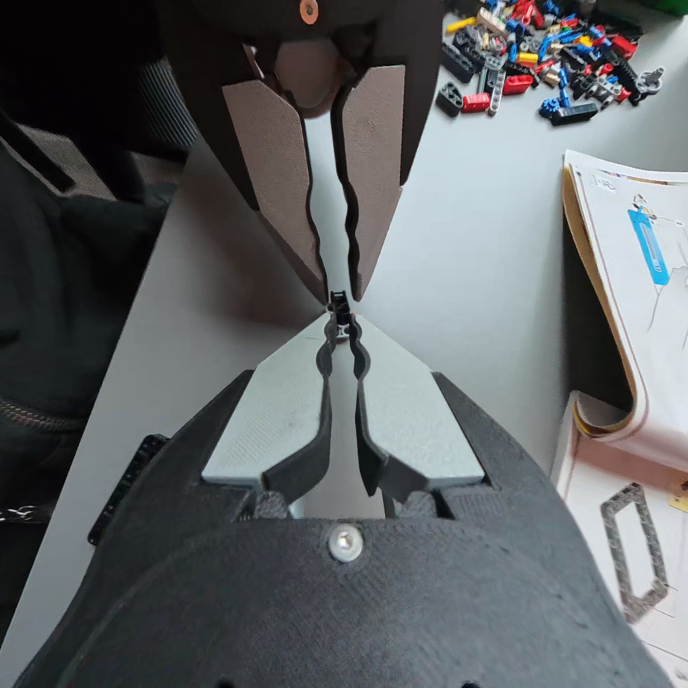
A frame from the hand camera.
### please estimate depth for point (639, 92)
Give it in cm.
24.8

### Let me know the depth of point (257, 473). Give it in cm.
6.4

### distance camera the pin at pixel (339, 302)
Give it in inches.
5.9

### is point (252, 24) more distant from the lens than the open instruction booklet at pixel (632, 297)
No.

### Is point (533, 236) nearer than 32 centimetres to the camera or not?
Yes.

